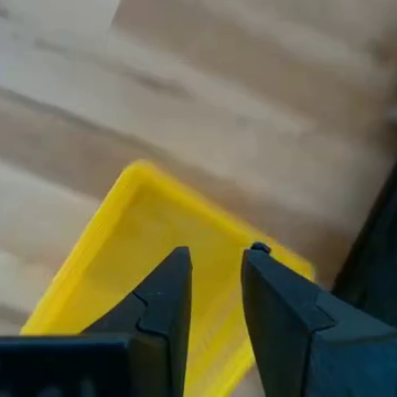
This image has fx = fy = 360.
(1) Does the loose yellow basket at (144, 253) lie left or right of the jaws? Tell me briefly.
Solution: Going by the photo, left.
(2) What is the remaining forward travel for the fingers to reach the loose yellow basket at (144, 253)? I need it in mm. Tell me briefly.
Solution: Around 121 mm to go.
